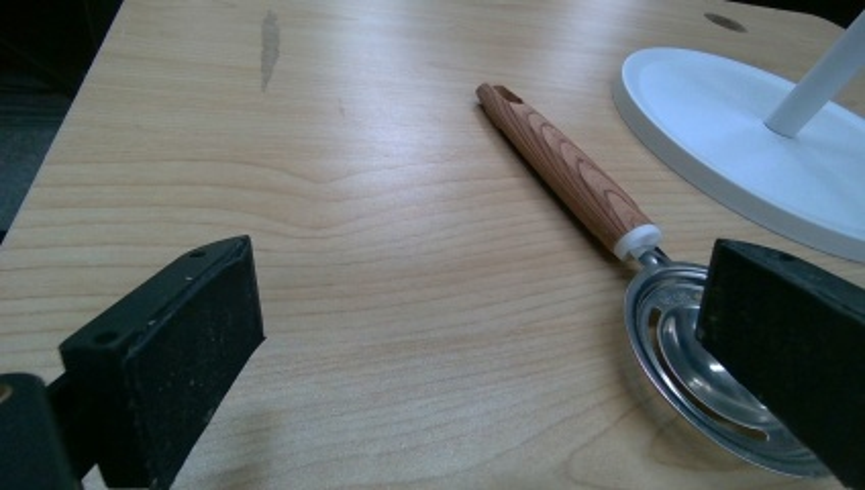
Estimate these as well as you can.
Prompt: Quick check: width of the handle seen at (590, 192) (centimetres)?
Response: 2.0 cm

